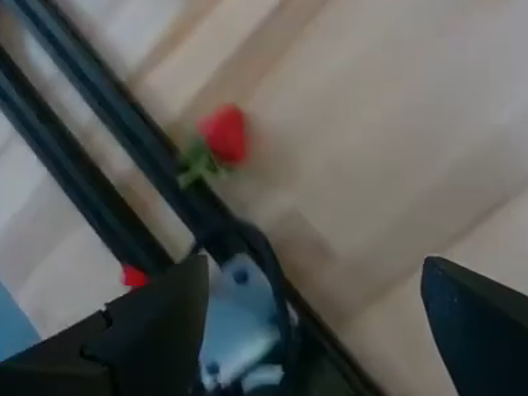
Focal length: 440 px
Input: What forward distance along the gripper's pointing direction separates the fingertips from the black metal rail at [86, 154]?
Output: approx. 7.6 in
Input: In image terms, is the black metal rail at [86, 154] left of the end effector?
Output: yes
